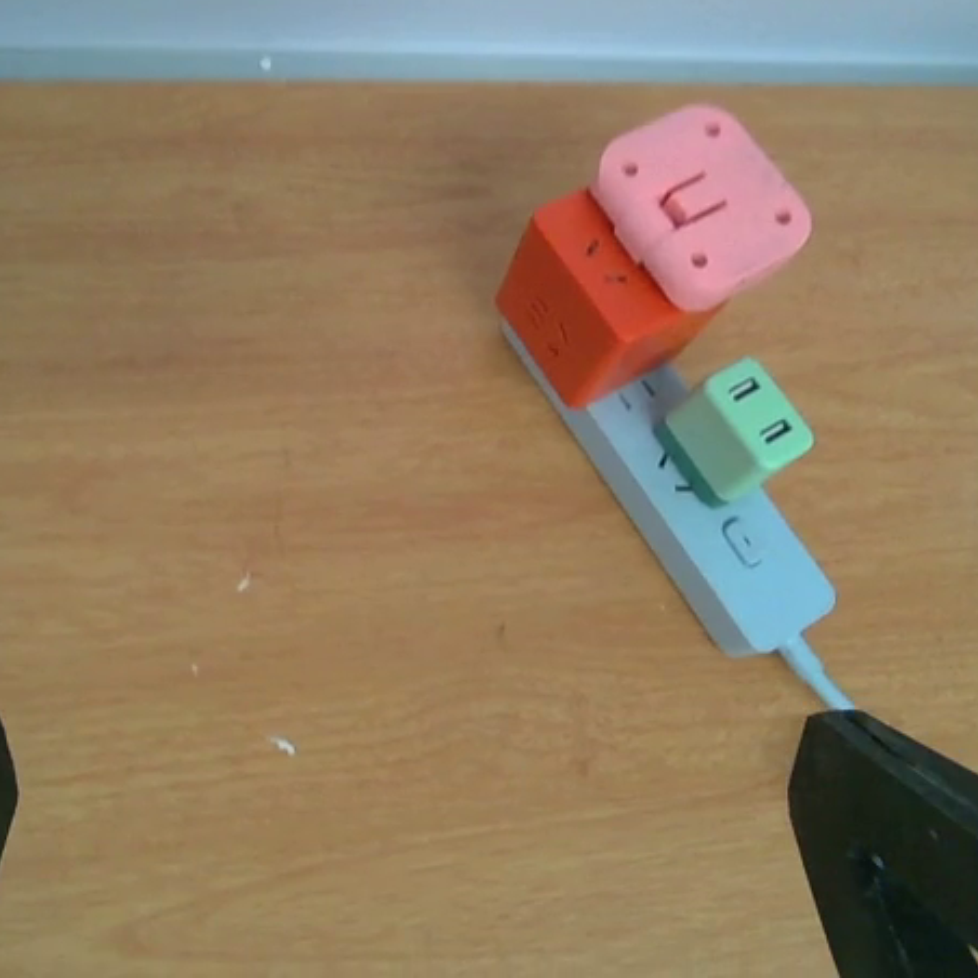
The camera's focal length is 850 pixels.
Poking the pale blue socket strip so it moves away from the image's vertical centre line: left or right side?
left
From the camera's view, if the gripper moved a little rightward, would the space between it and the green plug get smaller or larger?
smaller
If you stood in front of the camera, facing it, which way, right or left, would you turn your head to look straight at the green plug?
left
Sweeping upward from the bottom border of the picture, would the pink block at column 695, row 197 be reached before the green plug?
no
